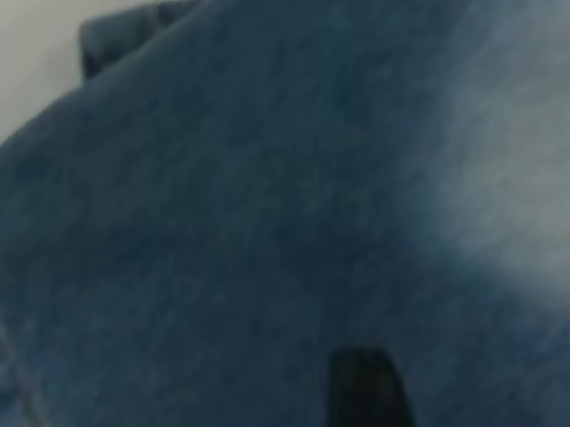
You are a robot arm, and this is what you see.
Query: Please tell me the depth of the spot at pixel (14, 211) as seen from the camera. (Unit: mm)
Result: 228
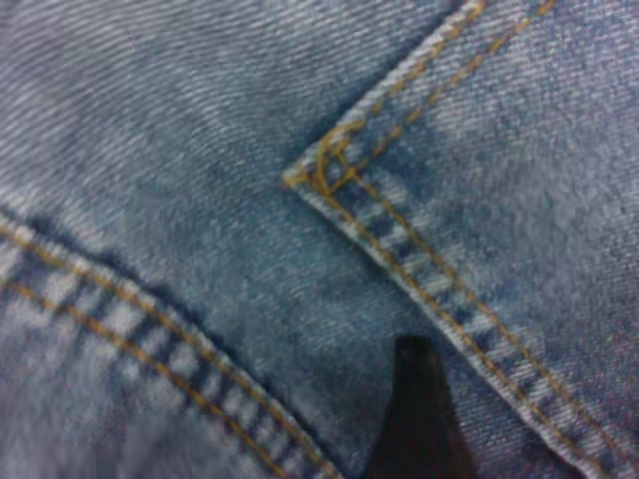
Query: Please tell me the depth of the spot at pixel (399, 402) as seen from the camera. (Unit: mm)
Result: 99
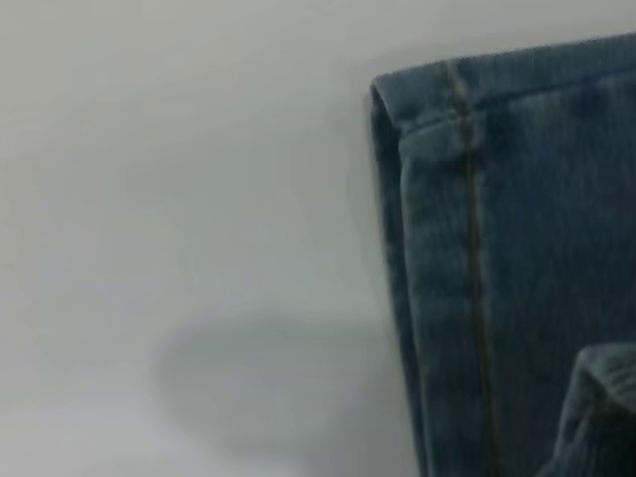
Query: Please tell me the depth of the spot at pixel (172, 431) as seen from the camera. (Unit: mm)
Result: 229
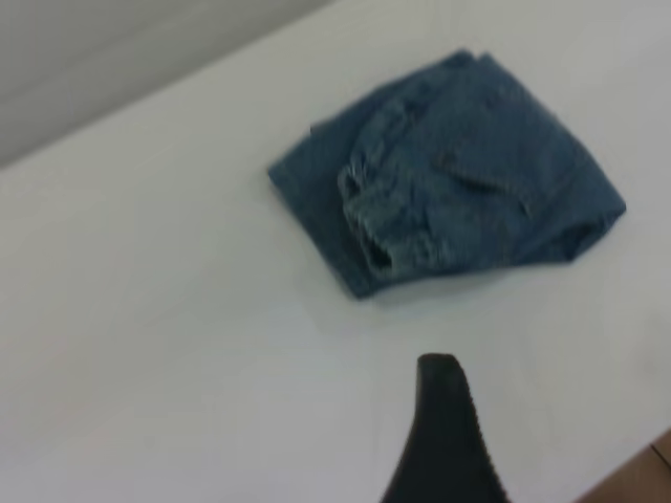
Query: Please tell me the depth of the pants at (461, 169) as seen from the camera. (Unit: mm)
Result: 591
